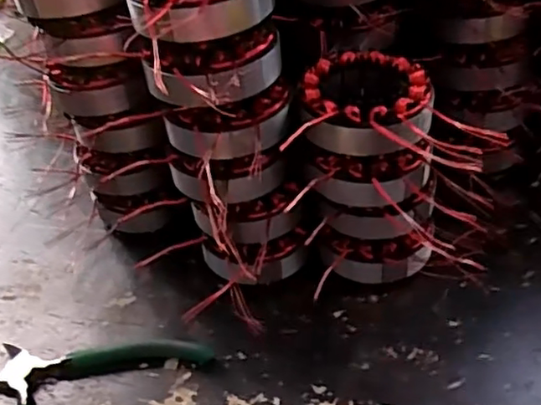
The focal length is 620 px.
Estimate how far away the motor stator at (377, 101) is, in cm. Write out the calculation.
Opposite edges: (300, 99), (434, 99)
Physical span ≈ 8.8 cm
Apparent span = 434 - 300 = 134 px
Depth = focal length × physical span / apparent span = 620 × 8.8 / 134 = 40.7 cm
